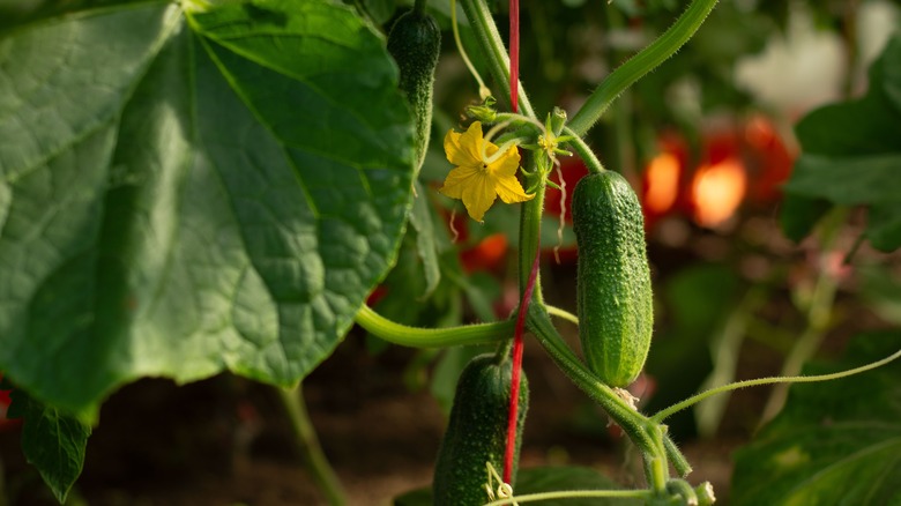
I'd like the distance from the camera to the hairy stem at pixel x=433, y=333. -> Around 30.5 inches.
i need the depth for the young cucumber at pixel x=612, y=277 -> Around 29.0 inches.
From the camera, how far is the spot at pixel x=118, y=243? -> Around 26.0 inches.
